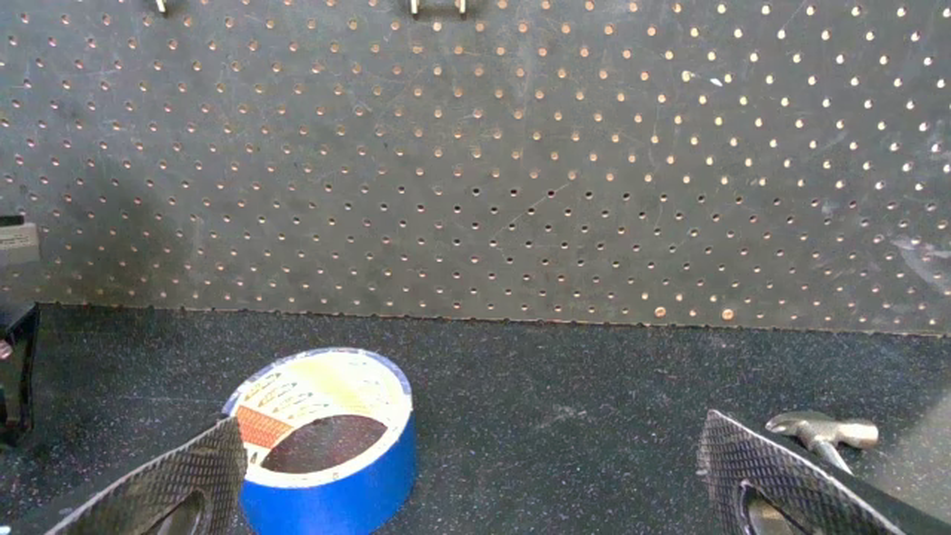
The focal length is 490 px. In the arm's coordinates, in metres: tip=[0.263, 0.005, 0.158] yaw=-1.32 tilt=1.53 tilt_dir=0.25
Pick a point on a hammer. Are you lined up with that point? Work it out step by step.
Hammer: at (810, 425)
Where the gripper would land if lowered straight down: below the picture
Error right in the picture: about 0.197 m
Error up in the picture: about 0.131 m
Picture right, in the arm's axes = (cos(yaw), sin(yaw)) = (cos(-1.32), sin(-1.32)) = (0.248, -0.969)
Picture up, in the arm's axes = (-sin(yaw), cos(yaw)) = (0.969, 0.248)
Move = error right * picture right + error up * picture up = 0.197 * (0.248, -0.969) + 0.131 * (0.969, 0.248) = (0.176, -0.158) m
New position = tip + move = (0.263, 0.005) + (0.176, -0.158) = (0.439, -0.153) m
Length of the move = sqrt(0.176^2 + (-0.158)^2) = 0.237 m
Lined up (within 0.02 m)? 0.237 >= 0.02, so no
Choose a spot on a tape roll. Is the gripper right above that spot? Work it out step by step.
Tape roll: at (321, 385)
Where the gripper would land if lowered straight down: below the picture
Error right in the picture: about -0.089 m
Error up in the picture: about 0.137 m
Picture right, in the arm's axes = (cos(yaw), sin(yaw)) = (cos(-1.32), sin(-1.32)) = (0.248, -0.969)
Picture up, in the arm's axes = (-sin(yaw), cos(yaw)) = (0.969, 0.248)
Move = error right * picture right + error up * picture up = -0.089 * (0.248, -0.969) + 0.137 * (0.969, 0.248) = (0.111, 0.120) m
New position = tip + move = (0.263, 0.005) + (0.111, 0.120) = (0.374, 0.125) m
Length of the move = sqrt(0.111^2 + 0.120^2) = 0.163 m
Lined up (within 0.02 m)? 0.163 >= 0.02, so no
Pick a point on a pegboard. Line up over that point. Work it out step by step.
Pegboard: at (596, 161)
Where the gripper would land if lowered straight down: below the picture
Error right in the picture: about 0.078 m
Error up in the picture: about 0.247 m
Picture right, in the arm's axes = (cos(yaw), sin(yaw)) = (cos(-1.32), sin(-1.32)) = (0.248, -0.969)
Picture up, in the arm's axes = (-sin(yaw), cos(yaw)) = (0.969, 0.248)
Move = error right * picture right + error up * picture up = 0.078 * (0.248, -0.969) + 0.247 * (0.969, 0.248) = (0.259, -0.014) m
New position = tip + move = (0.263, 0.005) + (0.259, -0.014) = (0.522, -0.009) m
Length of the move = sqrt(0.259^2 + (-0.014)^2) = 0.259 m
Already lined up (within 0.02 m)? 0.259 >= 0.02, so no
